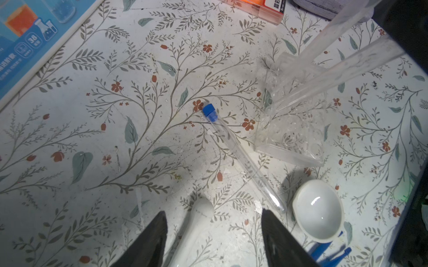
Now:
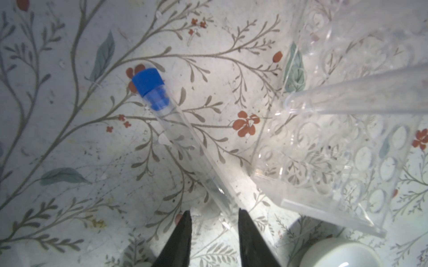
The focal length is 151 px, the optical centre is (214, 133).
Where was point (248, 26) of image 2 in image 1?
[243, 82]
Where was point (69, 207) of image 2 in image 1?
[164, 167]
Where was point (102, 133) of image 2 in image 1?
[181, 129]
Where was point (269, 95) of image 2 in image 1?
[258, 110]
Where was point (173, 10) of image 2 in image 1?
[211, 78]
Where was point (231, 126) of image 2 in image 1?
[241, 125]
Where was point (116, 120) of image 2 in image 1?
[188, 123]
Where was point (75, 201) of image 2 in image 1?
[167, 164]
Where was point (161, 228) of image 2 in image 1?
[209, 180]
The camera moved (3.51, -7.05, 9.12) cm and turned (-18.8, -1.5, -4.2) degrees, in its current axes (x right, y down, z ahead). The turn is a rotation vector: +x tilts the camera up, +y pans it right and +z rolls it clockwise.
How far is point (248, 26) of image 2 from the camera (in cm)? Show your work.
Match in image 1: (243, 82)
Lens distortion: small, but non-square pixels can throw off triangulation
Estimated depth ≈ 10.1 cm
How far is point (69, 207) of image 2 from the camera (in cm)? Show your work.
Match in image 1: (164, 167)
Lens distortion: small, but non-square pixels can throw off triangulation
Estimated depth ≈ 9.4 cm
